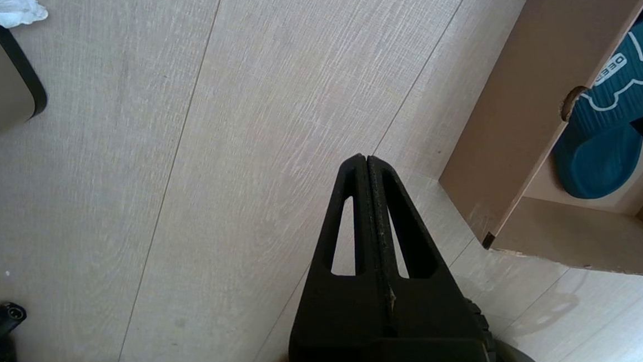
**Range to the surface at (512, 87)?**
31.5 cm

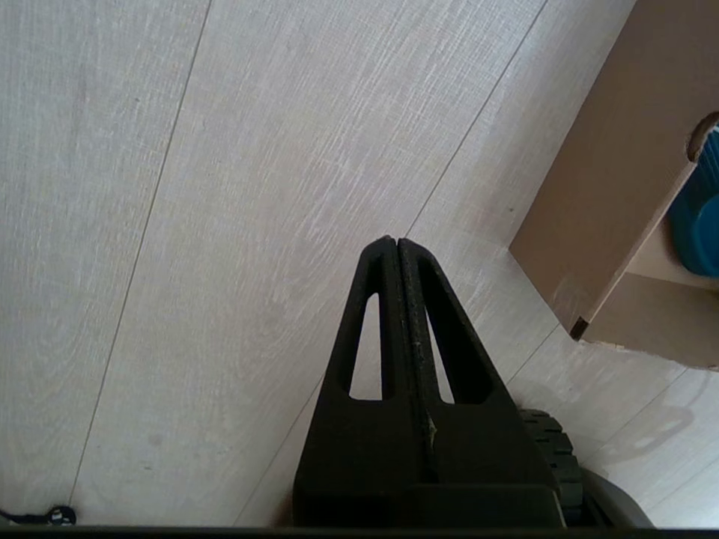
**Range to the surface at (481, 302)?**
43.0 cm

